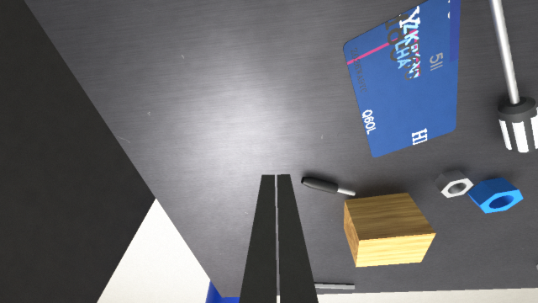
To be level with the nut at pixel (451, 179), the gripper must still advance 4.5 centimeters.
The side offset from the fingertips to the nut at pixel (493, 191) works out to 17.0 centimeters to the right.
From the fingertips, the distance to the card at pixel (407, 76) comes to 9.7 centimeters.
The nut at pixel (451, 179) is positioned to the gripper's right.
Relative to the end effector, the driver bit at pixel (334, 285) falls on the right.
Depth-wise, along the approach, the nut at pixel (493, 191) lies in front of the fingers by 4.2 centimeters.
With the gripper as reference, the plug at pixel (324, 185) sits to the right.
